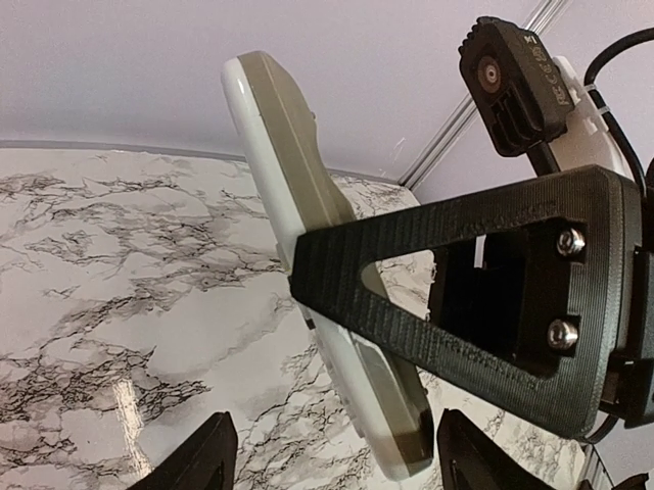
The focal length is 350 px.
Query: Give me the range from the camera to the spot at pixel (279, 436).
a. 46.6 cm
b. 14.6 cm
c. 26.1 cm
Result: c
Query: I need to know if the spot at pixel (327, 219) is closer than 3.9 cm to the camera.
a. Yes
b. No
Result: b
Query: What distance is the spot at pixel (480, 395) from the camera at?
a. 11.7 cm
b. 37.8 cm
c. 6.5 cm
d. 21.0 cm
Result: c
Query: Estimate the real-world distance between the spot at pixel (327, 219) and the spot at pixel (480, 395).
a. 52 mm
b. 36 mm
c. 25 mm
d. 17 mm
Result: a
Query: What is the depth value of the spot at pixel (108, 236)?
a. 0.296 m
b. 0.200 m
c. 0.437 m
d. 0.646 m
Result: a
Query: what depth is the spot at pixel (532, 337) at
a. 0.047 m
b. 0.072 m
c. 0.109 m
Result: b
